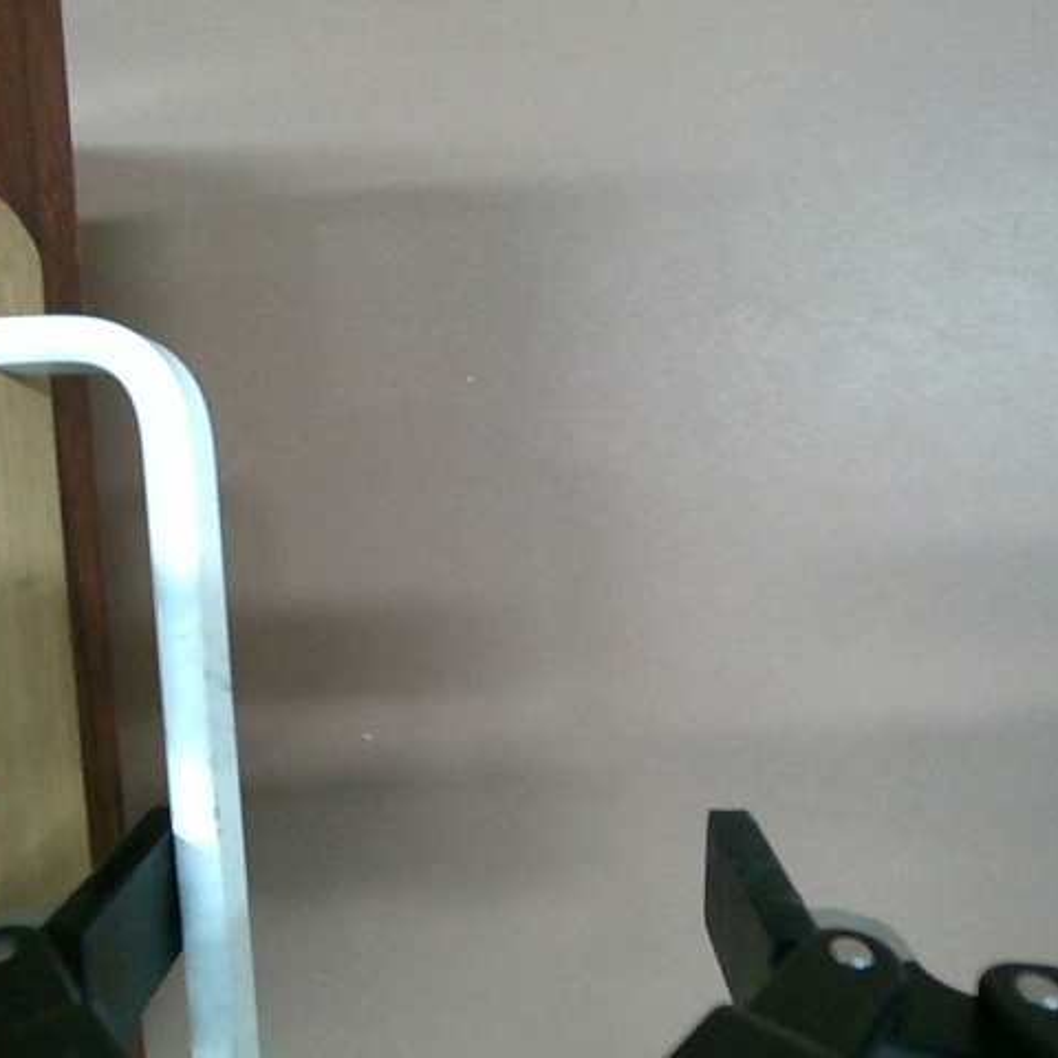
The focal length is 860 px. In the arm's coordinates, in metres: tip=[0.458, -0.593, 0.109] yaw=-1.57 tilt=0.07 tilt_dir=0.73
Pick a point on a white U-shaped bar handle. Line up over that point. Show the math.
White U-shaped bar handle: pixel (14, 342)
Spot straight below the gripper: (496, 714)
Error right in the image ≈ -0.067 m
Error up in the image ≈ 0.096 m
Image right, in the arm's axes = (cos(yaw), sin(yaw)) = (cos(-1.57), sin(-1.57)) = (0.001, -1.000)
Image up, in the arm's axes = (-sin(yaw), cos(yaw)) = (1.000, 0.001)
Move = error right * image right + error up * image up = -0.067 * (0.001, -1.000) + 0.096 * (1.000, 0.001) = (0.096, 0.067) m
Target = tip + move = (0.458, -0.593) + (0.096, 0.067) = (0.554, -0.526) m
Length of the move = sqrt(0.096^2 + 0.067^2) = 0.117 m
Lined up before the move (within 0.02 m)? 0.117 >= 0.02, so no
